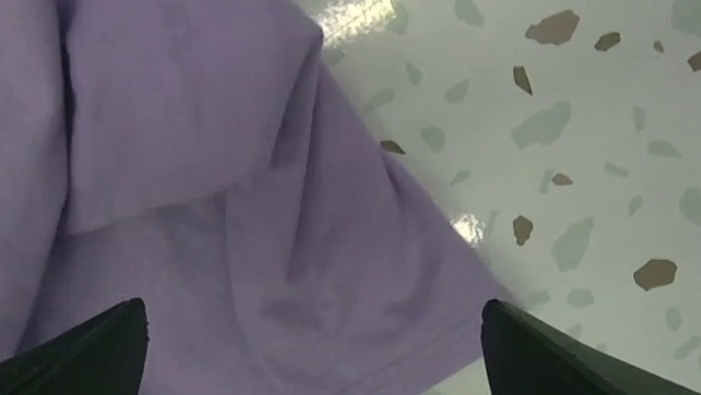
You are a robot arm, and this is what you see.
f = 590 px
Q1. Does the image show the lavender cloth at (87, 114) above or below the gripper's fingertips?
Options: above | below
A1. above

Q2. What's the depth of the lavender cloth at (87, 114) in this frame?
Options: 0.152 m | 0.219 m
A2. 0.219 m

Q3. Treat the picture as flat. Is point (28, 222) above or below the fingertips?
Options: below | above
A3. above

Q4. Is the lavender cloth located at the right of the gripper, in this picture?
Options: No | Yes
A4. No

